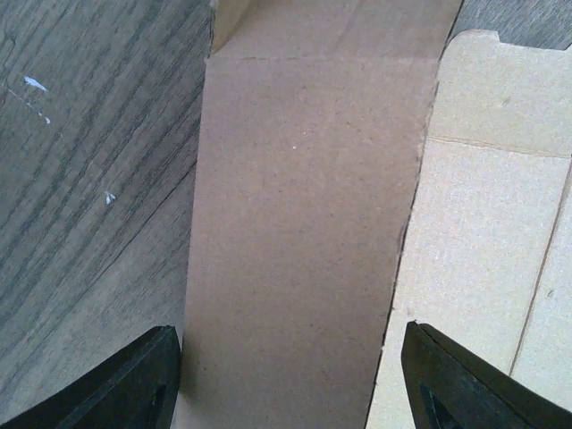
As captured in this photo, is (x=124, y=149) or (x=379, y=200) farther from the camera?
(x=124, y=149)

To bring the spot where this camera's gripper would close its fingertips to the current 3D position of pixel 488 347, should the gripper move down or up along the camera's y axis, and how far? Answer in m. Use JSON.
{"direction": "down", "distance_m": 0.035}

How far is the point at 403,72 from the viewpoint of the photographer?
0.247 feet

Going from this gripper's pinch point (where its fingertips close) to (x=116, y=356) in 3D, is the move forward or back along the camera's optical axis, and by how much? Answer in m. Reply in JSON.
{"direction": "back", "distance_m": 0.023}

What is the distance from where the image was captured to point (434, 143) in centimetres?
16.8

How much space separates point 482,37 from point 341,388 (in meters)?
0.16

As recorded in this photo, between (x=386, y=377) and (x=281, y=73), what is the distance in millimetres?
175

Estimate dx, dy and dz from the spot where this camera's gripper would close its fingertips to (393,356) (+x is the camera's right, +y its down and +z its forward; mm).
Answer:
(56, 41, 95)

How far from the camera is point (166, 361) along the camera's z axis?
0.280ft

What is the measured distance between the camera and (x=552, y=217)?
6.83 inches

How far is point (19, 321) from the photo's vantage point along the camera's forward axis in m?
0.19

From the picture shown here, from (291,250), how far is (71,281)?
15.9 centimetres

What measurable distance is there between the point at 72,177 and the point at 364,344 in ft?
0.55

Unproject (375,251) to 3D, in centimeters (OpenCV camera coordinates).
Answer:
(1.9, 0.7, 7.6)

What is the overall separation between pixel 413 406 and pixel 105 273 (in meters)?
0.16

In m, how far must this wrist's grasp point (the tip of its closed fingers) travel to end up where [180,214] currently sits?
0.11

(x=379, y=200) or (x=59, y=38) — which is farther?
(x=59, y=38)

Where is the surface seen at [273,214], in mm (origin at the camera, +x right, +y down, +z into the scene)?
(-4, -1, 82)

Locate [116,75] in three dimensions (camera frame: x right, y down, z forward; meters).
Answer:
(-0.083, -0.068, 0.166)

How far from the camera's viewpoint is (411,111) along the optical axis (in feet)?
0.25

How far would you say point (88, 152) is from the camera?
0.568 ft

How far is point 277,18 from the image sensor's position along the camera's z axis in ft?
0.26

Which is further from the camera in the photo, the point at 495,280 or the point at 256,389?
the point at 495,280

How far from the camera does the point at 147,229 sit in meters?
0.18

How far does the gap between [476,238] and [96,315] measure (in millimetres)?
206
